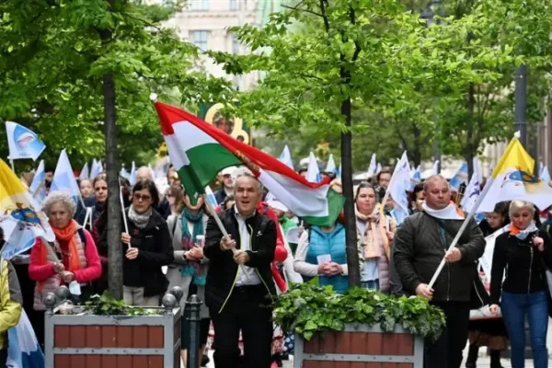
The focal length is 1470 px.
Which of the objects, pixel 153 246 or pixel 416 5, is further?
pixel 416 5

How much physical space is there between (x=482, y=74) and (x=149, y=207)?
3.21 m

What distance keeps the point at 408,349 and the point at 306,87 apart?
2303 mm

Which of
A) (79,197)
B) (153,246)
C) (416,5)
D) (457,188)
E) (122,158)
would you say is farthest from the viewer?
(122,158)

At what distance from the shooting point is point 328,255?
12.9 metres

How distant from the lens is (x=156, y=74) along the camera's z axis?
1128 cm

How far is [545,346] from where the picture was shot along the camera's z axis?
12.9m

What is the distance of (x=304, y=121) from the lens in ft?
36.8

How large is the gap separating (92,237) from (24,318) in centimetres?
230

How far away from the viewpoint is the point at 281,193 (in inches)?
419

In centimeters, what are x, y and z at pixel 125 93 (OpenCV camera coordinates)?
(-120, -72, 1170)

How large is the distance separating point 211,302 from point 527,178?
3190 millimetres

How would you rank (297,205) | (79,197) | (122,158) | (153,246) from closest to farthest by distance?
(297,205) → (153,246) → (79,197) → (122,158)

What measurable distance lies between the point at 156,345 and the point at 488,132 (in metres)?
18.0

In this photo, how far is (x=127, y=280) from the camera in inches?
516

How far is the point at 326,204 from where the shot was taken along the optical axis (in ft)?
35.1

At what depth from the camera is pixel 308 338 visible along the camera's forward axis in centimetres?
992

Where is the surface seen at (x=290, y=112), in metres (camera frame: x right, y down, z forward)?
(0.11, -0.54, 11.16)

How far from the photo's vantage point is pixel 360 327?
9.97 metres

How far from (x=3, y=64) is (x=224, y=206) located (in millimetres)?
3276

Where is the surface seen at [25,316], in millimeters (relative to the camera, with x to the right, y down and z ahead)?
(-1882, 991, 11031)

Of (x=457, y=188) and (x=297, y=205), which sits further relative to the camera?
(x=457, y=188)

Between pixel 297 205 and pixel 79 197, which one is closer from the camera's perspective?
pixel 297 205
